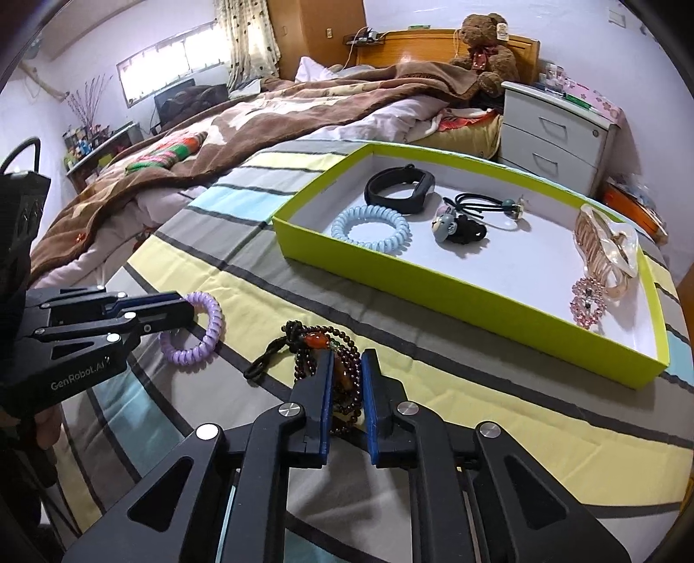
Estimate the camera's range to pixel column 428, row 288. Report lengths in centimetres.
13.0
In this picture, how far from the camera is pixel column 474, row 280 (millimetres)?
151
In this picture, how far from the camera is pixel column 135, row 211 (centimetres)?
44.7
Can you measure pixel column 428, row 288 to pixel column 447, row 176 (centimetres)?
14.7
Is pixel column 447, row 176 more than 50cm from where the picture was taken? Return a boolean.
false
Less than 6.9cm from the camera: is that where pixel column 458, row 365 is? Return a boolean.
false
